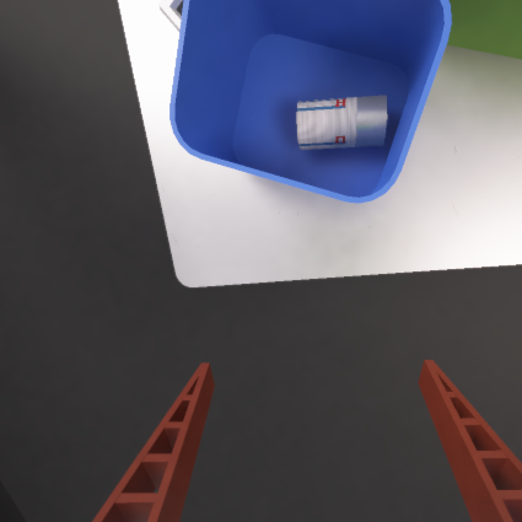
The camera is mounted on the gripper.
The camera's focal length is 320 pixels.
[request] Please estimate how far the hex key lies ahead of the gripper tips along its pointing axis.
[reply] 0.165 meters
[request] What lateral offset separates the hex key from the gripper's fingertips?
[reply] 0.082 meters left
[request] Quick one: depth of the bin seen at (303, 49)?
[reply] 0.194 meters
[request] Along the gripper's pointing direction, how far is the fingertip plane from the battery?
[reply] 0.106 meters
